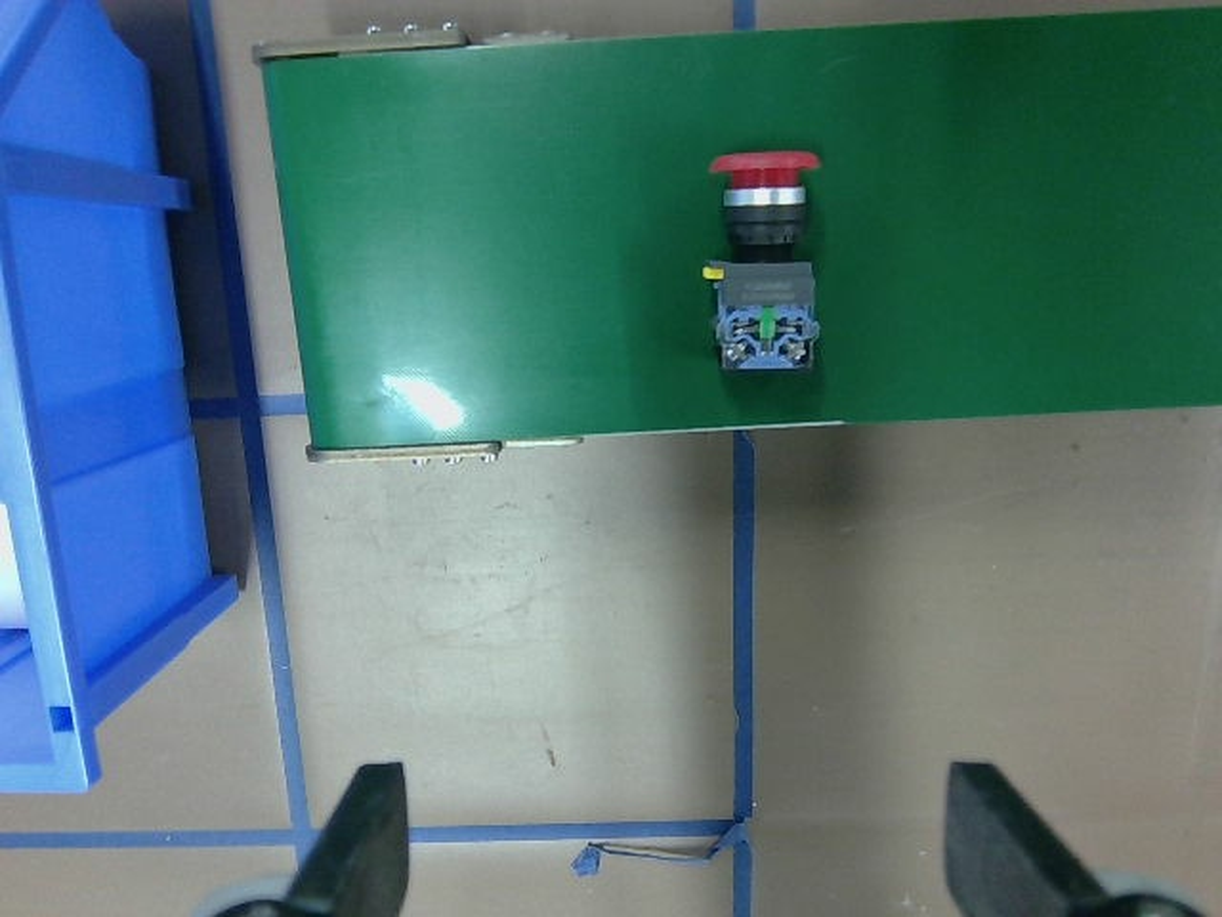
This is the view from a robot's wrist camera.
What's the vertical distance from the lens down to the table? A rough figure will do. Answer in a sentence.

The lens's height over the table is 42 cm.

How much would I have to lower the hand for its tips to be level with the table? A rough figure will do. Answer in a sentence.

To bring its tips level with the table, the hand must descend 28 cm.

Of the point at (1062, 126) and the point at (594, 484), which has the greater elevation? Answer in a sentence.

Of the point at (1062, 126) and the point at (594, 484), the point at (1062, 126) is higher.

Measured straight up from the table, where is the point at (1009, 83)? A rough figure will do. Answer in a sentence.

Relative to the table, the height of the point at (1009, 83) is 7 cm.

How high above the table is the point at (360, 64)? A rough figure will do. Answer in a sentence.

Measured up from the table, the point at (360, 64) is at 7 cm.

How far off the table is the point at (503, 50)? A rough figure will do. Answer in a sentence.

Relative to the table, the height of the point at (503, 50) is 7 cm.

